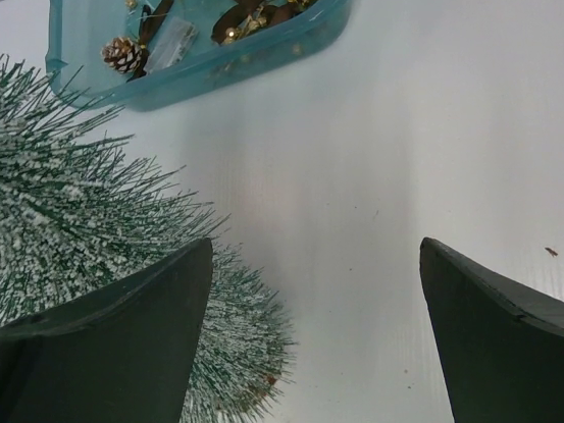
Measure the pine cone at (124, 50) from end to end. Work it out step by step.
Real size ≈ 4.2 cm
Edges: (113, 68), (132, 40)
Size in the image = sqrt((132 - 113)^2 + (68 - 40)^2) = 34 px
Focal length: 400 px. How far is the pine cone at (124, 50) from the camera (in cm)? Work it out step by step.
Depth = focal length * real size / size in the image = 400 * 4.2 / 34 = 49.4 cm
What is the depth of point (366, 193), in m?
0.382
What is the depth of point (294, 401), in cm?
36.2
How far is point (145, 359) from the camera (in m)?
0.093
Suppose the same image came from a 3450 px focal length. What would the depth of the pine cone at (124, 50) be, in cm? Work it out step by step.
Depth = focal length * real size / size in the image = 3450 * 4.2 / 34 = 426.2 cm
